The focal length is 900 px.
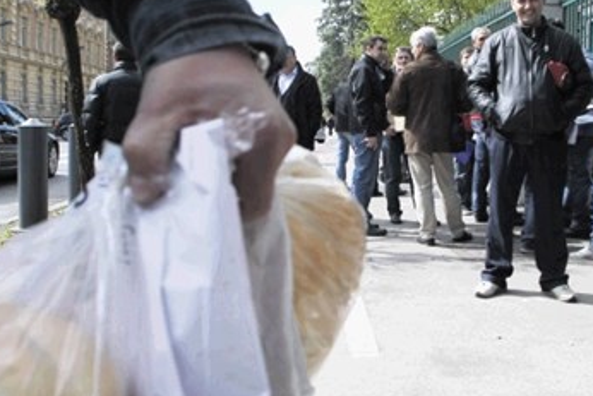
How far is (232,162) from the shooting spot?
0.89 metres

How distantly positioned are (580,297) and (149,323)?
5595 millimetres

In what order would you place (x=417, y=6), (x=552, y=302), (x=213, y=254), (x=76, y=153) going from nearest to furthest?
(x=213, y=254) → (x=552, y=302) → (x=76, y=153) → (x=417, y=6)

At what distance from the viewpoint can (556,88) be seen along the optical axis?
6.01 meters

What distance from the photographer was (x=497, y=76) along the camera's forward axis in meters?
6.29

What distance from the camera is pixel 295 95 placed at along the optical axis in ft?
30.6

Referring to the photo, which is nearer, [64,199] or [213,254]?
[213,254]

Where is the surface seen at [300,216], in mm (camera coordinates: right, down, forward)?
(6, 23, 1123)

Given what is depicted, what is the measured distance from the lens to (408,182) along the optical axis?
586 inches

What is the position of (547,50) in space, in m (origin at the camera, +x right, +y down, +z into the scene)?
(1.75, -1.03, 6.09)

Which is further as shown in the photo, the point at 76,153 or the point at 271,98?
the point at 76,153

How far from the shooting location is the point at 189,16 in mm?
929

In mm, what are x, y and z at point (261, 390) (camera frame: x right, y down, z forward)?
(-35, 194, 918)

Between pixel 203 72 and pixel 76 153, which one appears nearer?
pixel 203 72

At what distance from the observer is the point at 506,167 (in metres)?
6.24

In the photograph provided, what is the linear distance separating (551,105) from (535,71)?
0.26 m

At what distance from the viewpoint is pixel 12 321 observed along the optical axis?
88 cm

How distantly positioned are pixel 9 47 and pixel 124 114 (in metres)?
61.2

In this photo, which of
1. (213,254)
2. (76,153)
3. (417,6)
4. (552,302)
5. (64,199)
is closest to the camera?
(213,254)

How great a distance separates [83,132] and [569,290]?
5.19 meters

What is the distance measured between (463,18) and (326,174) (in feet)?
143

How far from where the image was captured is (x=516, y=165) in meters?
6.23

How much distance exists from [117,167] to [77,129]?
8.94m
